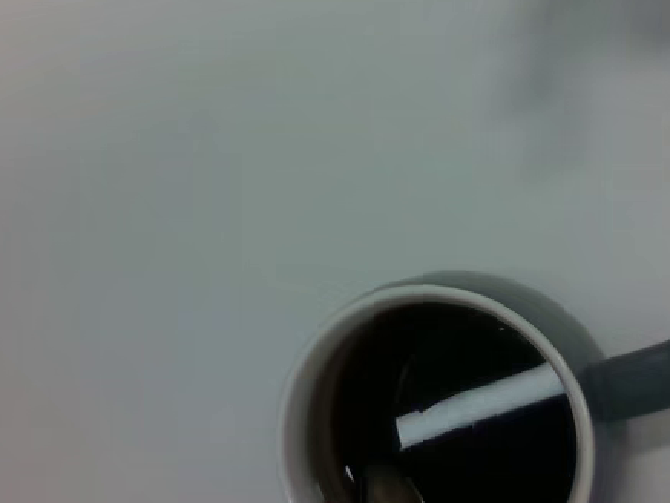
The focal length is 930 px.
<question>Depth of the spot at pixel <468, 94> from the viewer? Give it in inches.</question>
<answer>13in</answer>
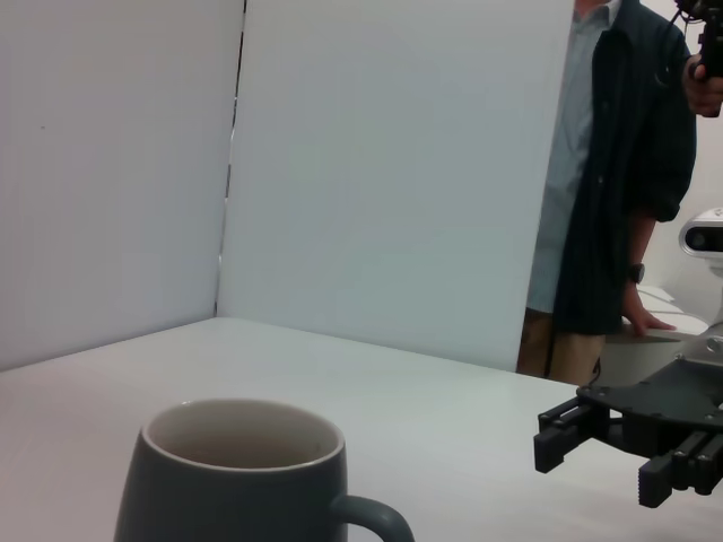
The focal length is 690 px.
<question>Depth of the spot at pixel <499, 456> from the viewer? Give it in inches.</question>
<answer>21in</answer>
